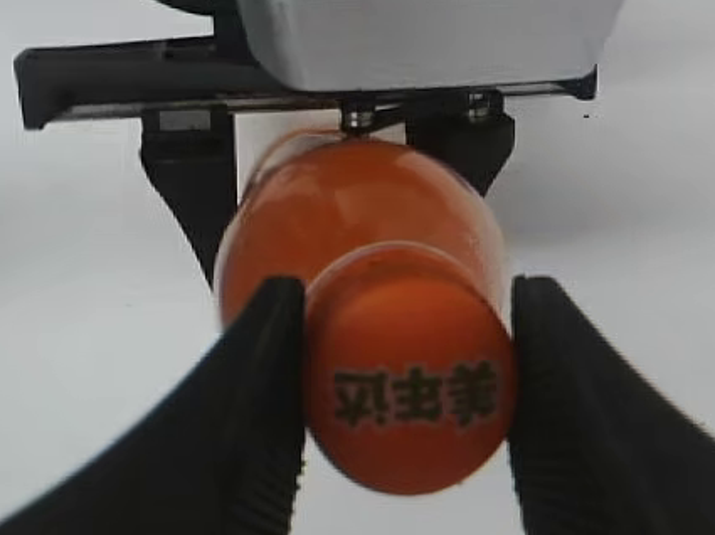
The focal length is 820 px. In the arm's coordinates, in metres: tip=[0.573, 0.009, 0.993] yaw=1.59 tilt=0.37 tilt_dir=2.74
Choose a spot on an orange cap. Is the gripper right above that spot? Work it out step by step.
Orange cap: pixel (407, 391)
Where the gripper would land: (411, 342)
Gap right in the picture ≈ -0.003 m
Gap up in the picture ≈ -0.001 m
Picture right, in the arm's axes = (cos(yaw), sin(yaw)) = (cos(1.59), sin(1.59)) = (-0.019, 1.000)
Picture up, in the arm's axes = (-sin(yaw), cos(yaw)) = (-1.000, -0.019)
Move = gap right × picture right + gap up × picture up = -0.003 × (-0.019, 1.000) + (-0.001) × (-1.000, -0.019) = (0.001, -0.003) m
Target = tip + move = (0.573, 0.009) + (0.001, -0.003) = (0.574, 0.006) m
Distance to move = √(0.001² + (-0.003)²) = 0.003 m
Lined up (within 0.02 m)? 0.003 < 0.02, so yes
